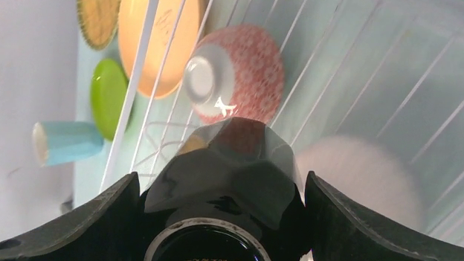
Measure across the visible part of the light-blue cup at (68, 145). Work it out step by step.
True size ≈ 7.9 cm
Edge pixels: (65, 121), (71, 161)
Size in the image = √((71 − 65)² + (161 − 121)²) = 40 px
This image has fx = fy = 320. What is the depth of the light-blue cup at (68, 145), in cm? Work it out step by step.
Distance from the camera = focal length × true size / size in the image = 320 × 7.9 / 40 = 63.2 cm
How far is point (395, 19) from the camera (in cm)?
25.5
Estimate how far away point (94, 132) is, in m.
0.647
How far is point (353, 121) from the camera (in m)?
0.288
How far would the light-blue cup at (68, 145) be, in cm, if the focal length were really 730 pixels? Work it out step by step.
Distance from the camera = focal length × true size / size in the image = 730 × 7.9 / 40 = 144.2 cm
